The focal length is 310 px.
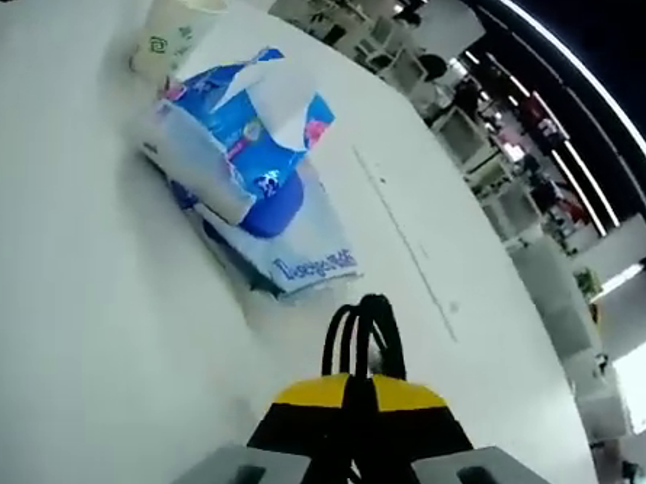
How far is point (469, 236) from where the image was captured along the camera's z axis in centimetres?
34.2

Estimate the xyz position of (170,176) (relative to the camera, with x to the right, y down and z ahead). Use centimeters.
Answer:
(-9.2, -3.9, 16.7)

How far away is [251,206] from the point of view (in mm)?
164

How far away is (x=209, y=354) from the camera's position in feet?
0.453

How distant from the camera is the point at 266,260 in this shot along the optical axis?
0.167 metres

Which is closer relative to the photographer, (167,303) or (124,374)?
(124,374)

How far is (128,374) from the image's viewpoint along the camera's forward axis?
0.366 feet

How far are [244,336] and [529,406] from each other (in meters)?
0.278

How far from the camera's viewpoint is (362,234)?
0.243m

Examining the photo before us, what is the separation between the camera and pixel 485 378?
219 mm

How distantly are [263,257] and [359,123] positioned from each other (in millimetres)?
264

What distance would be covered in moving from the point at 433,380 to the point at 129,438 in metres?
0.190

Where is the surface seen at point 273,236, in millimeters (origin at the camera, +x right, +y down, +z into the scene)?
(-28, -3, 173)

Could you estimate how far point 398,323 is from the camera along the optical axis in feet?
0.680

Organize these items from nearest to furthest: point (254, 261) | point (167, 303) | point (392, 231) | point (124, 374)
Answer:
point (124, 374), point (167, 303), point (254, 261), point (392, 231)

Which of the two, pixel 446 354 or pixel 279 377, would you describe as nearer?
pixel 279 377

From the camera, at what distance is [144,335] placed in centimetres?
12.6

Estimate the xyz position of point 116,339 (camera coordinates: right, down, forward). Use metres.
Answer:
(-0.098, 0.046, 0.117)

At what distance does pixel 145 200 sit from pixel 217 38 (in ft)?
0.986

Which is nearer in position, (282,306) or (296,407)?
(296,407)

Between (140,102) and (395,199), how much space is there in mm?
256

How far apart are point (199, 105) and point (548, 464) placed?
1.392 ft

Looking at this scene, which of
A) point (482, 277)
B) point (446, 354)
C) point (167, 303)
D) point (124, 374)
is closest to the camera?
point (124, 374)
